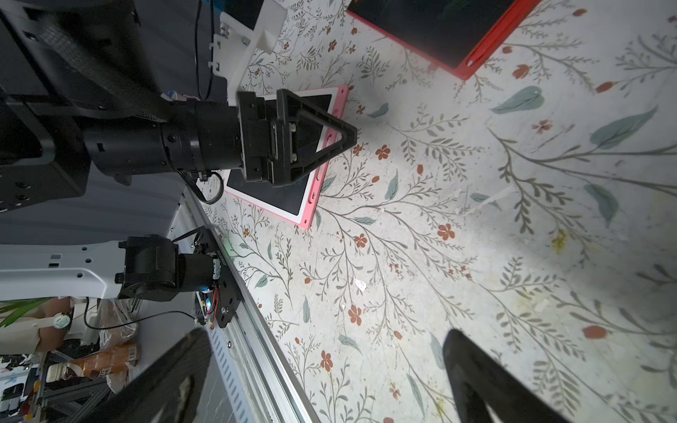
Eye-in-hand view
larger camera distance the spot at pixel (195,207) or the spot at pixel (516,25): The spot at pixel (195,207).
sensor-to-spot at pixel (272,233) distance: 36.6 cm.
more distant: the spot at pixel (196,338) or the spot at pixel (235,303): The spot at pixel (235,303).
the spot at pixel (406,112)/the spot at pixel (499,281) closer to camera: The spot at pixel (499,281).
